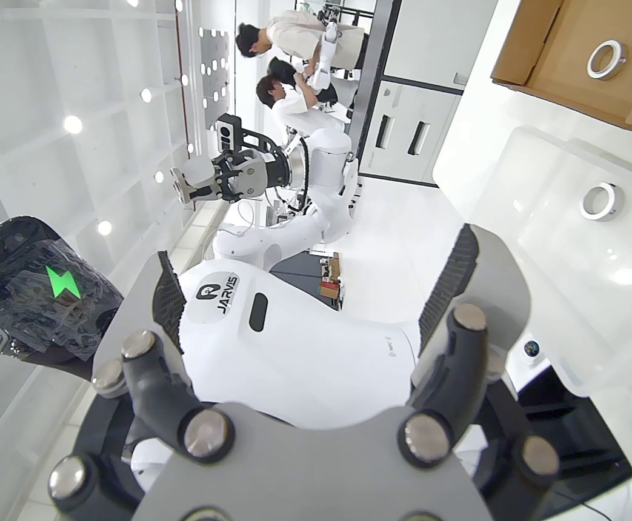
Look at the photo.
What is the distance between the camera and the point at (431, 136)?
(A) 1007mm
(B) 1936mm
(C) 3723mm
A
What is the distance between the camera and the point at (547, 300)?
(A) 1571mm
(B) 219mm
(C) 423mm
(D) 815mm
C
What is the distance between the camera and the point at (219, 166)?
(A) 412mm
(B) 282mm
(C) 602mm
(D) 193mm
A
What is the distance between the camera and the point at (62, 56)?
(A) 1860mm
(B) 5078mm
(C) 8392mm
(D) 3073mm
D
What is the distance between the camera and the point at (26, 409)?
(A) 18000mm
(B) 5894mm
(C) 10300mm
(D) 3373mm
D
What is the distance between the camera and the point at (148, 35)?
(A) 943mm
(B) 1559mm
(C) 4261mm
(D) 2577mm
C
